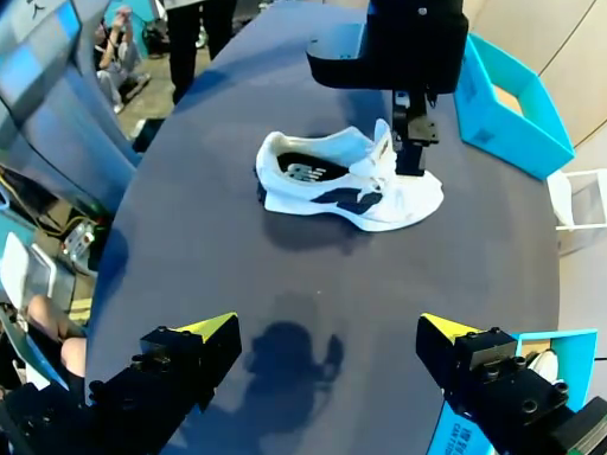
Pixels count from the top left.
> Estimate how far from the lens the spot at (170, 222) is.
38.1 cm
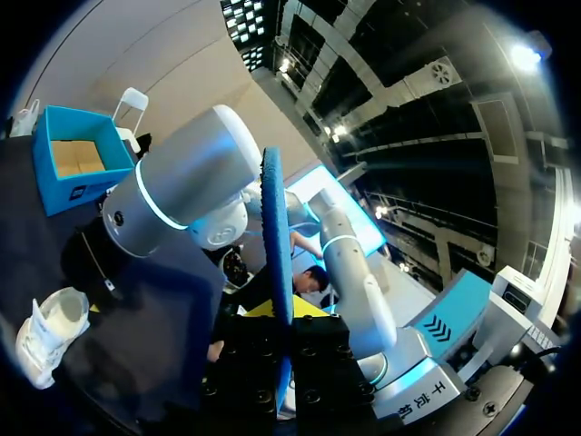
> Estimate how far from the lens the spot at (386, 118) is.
493.2 cm
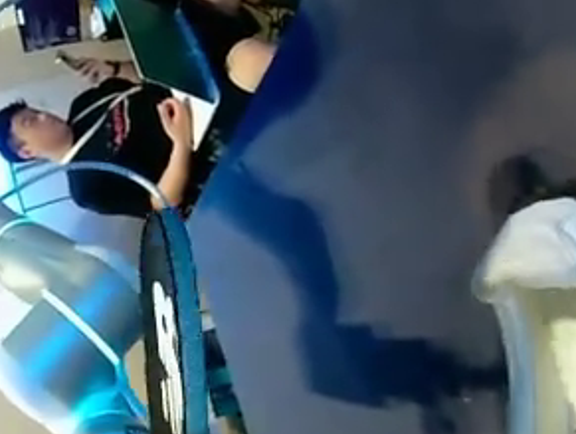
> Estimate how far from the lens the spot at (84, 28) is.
218.7 cm
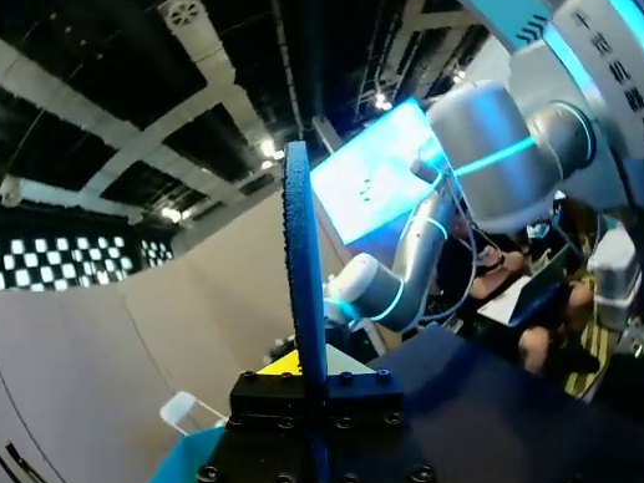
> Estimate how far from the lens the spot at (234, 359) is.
244.9 cm
